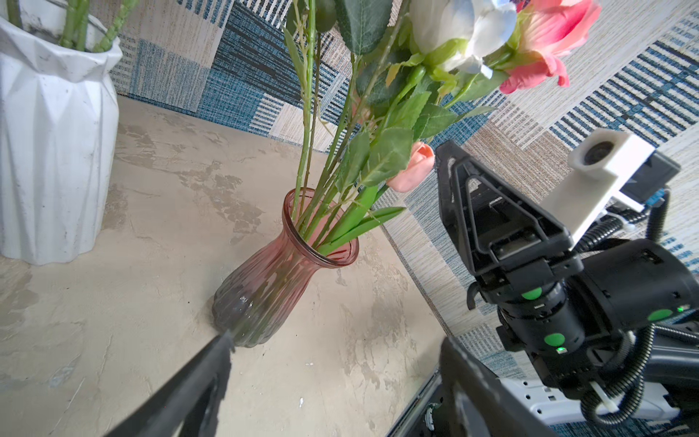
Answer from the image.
Estimate how far the white ribbed vase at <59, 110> sits to the left or right of the gripper tips. Answer: 7.8 inches to the left
Give the up/down error between the gripper's forward axis and the white ribbed vase, measured in the wrist camera view. Answer: 2.7 inches up
Camera view: the pink tulip at <421, 167> left or right of the gripper? Answer: right
I need the approach-axis distance from the fingertips to the white ribbed vase. Answer: approx. 5.1 inches
